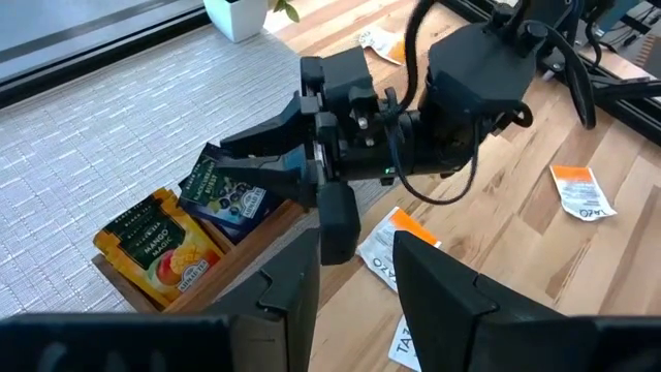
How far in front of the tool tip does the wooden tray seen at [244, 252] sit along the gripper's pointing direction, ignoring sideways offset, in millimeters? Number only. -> 168
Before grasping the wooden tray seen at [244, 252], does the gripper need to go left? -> yes
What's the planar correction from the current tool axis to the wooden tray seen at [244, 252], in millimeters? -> 91 left / 102 down
